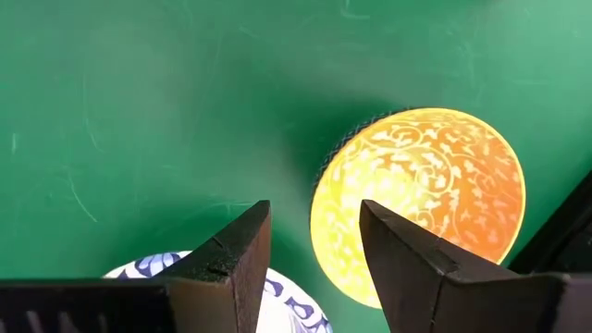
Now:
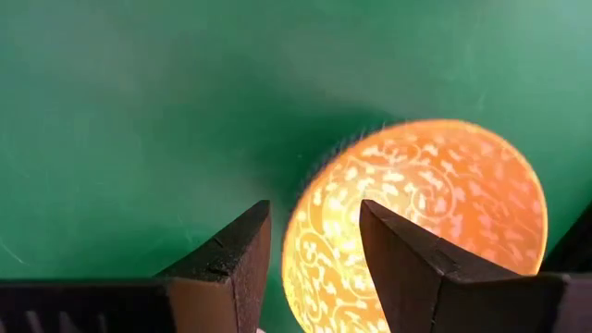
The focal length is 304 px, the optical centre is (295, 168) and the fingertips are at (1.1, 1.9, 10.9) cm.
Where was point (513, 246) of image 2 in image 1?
[500, 212]
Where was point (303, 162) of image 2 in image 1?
[325, 143]
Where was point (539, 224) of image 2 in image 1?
[519, 191]
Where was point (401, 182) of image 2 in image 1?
[407, 162]
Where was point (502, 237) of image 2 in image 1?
[491, 205]
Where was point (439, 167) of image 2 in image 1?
[439, 149]
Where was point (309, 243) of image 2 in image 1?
[329, 213]
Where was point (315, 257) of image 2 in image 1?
[334, 225]
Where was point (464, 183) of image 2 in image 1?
[460, 162]
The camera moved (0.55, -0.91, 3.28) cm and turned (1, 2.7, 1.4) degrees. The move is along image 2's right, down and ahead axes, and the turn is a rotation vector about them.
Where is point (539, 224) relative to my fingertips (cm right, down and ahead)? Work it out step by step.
Same point in image 1: (519, 191)
Lens distortion: small
With the camera's turn undone = (519, 191) rotated by (-1, -2.7, -1.4) degrees = (498, 190)
Shift in x = 498 − 539 = -41 px
Pixels from centre = 498 − 295 = 203 px
Depth = (focal length × move right − pixels from centre × move ahead) ÷ shift = (304 × 0.55 − 203 × 3.28) ÷ (-41) = (167.2 − 665.84) ÷ (-41) = -498.64 ÷ (-41) = 12.2 cm
Right of the camera ≈ 10.0 cm
Down from the camera ≈ 2.3 cm
Offset = (right, down, depth) − fingertips = (10.0, 2.3, 12.2) − (1.1, 1.9, 10.9) = (8.9, 0.4, 1.3) cm
Between the fingers? no
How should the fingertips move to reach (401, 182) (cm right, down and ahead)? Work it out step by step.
Same point in image 1: (407, 162)
Lens distortion: small
With the camera's turn undone = (407, 162) rotated by (-1, -2.7, -1.4) degrees = (391, 165)
Shift in y = 165 − 182 = -17 px
Pixels from centre = 165 − 168 = -3 px
Depth = (focal length × move down − pixels from centre × move ahead) ÷ shift = (304 × (-0.91) − (-3) × 3.28) ÷ (-17) = (-276.64 − (-9.84)) ÷ (-17) = -266.8 ÷ (-17) = 15.7 cm
Right of the camera = (x − centre x) × depth ÷ focal length = (401 − 295) × 15.7 ÷ 304 = 5.5 cm
Down from the camera = (y − centre y) × depth ÷ focal length = (182 − 168) × 15.7 ÷ 304 = 0.7 cm
Offset = (right, down, depth) − fingertips = (5.5, 0.7, 15.7) − (1.1, 1.9, 10.9) = (4.4, -1.2, 4.8) cm
Between the fingers? no
